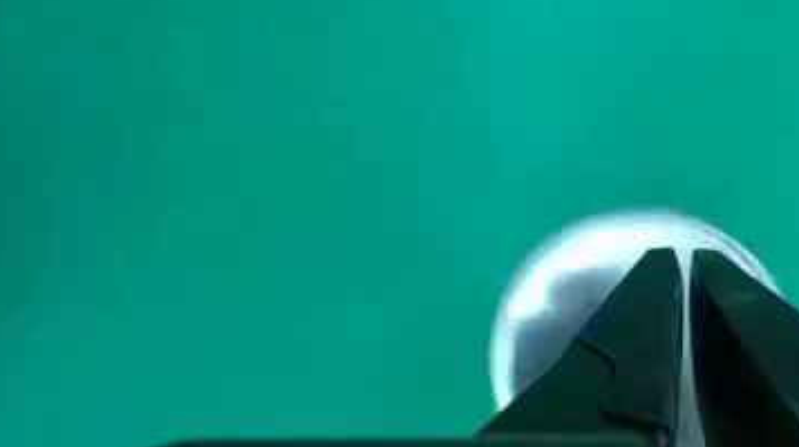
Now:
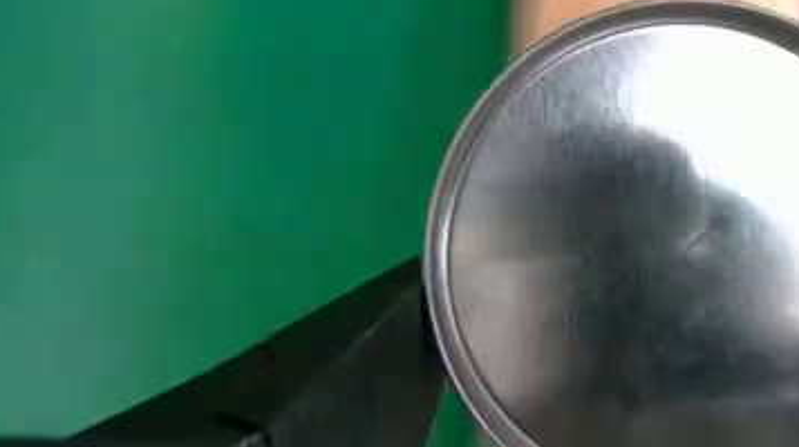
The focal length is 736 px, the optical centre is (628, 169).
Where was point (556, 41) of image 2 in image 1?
moved
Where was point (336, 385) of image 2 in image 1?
on the gripper
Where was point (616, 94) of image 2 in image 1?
moved
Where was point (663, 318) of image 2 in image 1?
moved
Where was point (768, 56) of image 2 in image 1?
moved
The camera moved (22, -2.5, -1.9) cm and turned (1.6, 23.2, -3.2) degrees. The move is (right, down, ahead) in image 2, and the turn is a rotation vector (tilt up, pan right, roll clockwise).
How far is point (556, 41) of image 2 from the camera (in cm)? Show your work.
In image 1: it moved, so can't triangulate
Depth ≈ 9.6 cm
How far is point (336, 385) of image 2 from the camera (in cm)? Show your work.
In image 1: it moves with the camera, so can't triangulate
Depth ≈ 7.1 cm
